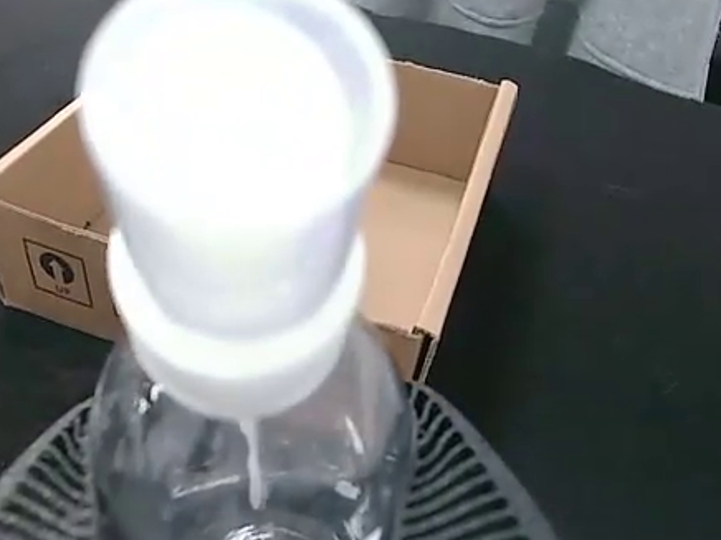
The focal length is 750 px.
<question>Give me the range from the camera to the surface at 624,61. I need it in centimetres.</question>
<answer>58.2 centimetres</answer>
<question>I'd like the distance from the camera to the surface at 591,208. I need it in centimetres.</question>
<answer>33.2 centimetres</answer>
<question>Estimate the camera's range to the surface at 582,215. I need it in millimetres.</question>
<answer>327 millimetres</answer>
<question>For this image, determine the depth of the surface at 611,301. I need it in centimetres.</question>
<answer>29.2 centimetres</answer>
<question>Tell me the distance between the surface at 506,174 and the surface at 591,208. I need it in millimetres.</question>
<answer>38 millimetres</answer>
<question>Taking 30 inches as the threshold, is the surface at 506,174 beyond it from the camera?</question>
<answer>no</answer>
